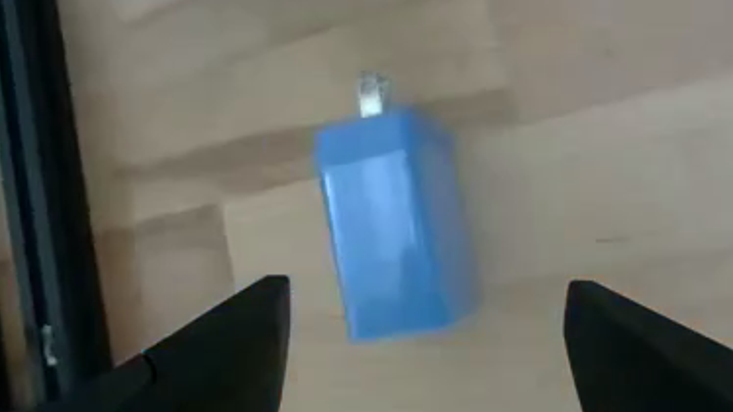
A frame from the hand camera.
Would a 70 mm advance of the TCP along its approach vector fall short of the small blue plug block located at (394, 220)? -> nope
